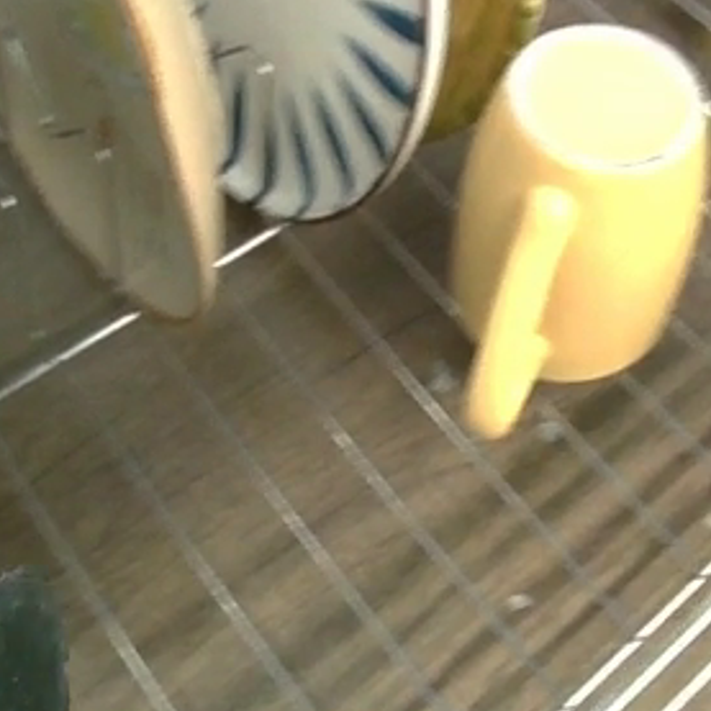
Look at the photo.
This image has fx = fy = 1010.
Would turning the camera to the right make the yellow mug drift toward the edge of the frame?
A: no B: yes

A

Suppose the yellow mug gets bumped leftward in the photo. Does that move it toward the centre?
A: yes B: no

A

